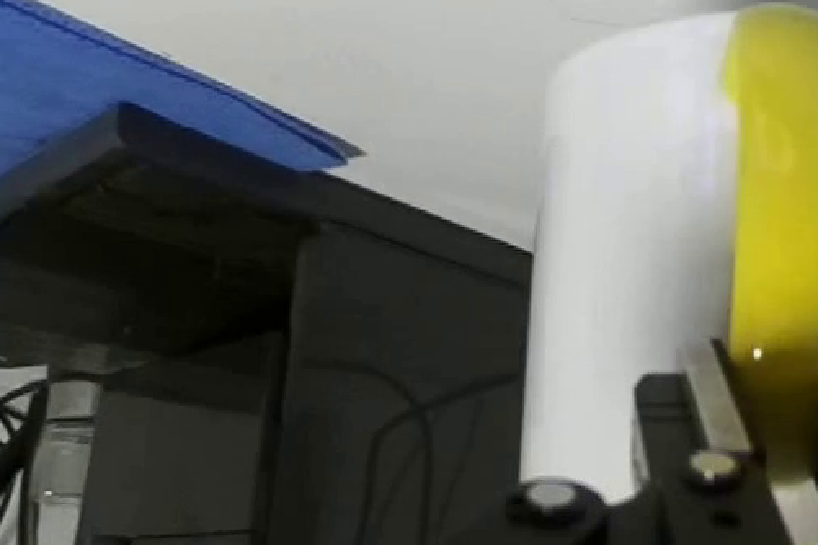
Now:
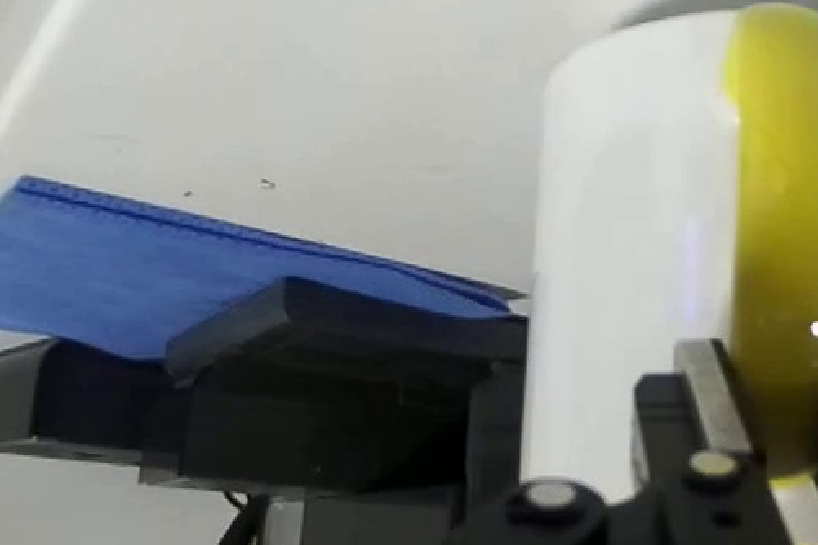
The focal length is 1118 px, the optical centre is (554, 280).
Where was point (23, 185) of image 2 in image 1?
out of view
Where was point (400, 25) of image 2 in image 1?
out of view
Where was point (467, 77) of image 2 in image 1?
out of view
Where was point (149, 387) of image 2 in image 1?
out of view
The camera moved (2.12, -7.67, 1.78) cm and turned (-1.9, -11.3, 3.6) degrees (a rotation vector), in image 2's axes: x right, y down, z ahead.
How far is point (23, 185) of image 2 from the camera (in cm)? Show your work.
In image 1: out of view, so can't triangulate
Depth by eye ≈ 36.3 cm
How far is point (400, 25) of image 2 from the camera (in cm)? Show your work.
In image 1: out of view, so can't triangulate
Depth by eye ≈ 25.3 cm
